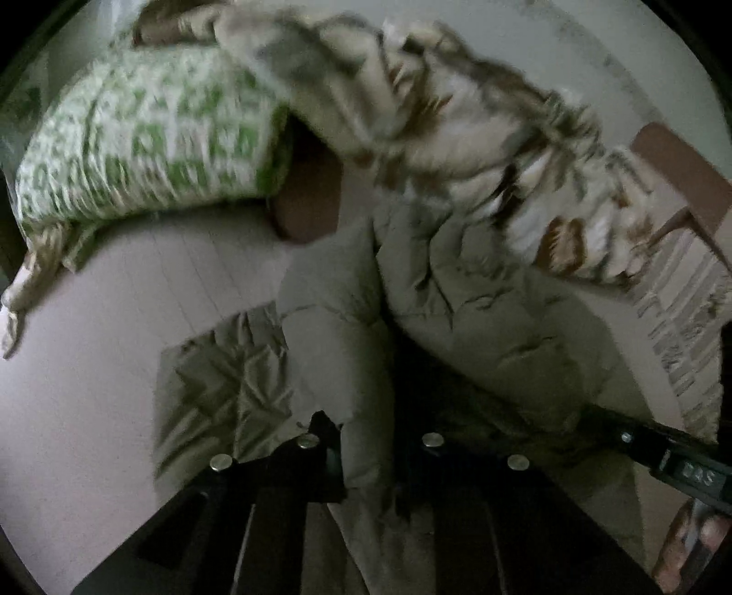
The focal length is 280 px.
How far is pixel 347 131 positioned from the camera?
24.7 centimetres

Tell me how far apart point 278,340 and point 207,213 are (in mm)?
245

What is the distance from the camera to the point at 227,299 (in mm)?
270

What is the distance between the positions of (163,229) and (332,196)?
0.230 meters

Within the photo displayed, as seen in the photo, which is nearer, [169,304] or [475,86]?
[169,304]

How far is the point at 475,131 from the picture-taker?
0.296m

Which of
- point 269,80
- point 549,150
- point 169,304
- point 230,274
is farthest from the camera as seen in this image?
point 549,150

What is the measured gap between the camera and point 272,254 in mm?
329

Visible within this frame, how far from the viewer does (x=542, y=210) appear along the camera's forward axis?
1.160ft

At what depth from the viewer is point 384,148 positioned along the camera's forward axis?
0.269 metres

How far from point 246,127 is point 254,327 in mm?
176

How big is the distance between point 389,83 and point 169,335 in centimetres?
36.4

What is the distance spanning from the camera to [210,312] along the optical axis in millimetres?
254

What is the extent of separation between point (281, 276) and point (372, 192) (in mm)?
148

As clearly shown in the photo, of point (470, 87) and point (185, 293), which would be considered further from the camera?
point (470, 87)

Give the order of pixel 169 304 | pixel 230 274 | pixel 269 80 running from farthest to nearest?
pixel 230 274 → pixel 169 304 → pixel 269 80

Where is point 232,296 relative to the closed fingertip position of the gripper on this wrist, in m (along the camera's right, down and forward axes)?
(-0.139, -0.052, 0.143)

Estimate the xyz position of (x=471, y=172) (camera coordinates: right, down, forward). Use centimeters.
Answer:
(13.8, -18.1, 31.2)

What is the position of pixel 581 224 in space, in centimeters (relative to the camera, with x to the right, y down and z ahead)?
(37.3, -15.3, 36.0)

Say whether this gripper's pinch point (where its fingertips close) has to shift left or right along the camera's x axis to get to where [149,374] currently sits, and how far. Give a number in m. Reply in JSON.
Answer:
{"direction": "left", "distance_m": 0.191}

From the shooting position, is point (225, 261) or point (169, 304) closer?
point (169, 304)

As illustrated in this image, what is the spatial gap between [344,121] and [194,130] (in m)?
0.150

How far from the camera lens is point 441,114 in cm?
29.5

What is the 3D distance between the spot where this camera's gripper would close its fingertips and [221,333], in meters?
0.143

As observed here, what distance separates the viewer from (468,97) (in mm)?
296

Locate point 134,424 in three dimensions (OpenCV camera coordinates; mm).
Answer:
(-191, 92, 161)
